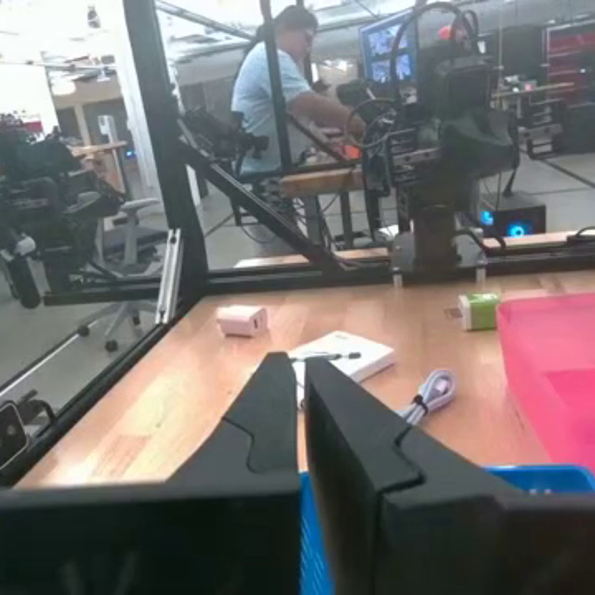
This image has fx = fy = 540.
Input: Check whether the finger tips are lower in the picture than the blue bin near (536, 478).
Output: no
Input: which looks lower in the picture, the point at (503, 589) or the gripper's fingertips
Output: the point at (503, 589)
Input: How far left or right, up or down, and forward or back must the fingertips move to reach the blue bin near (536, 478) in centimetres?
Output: right: 12.6 cm, then down: 12.8 cm, then forward: 12.7 cm
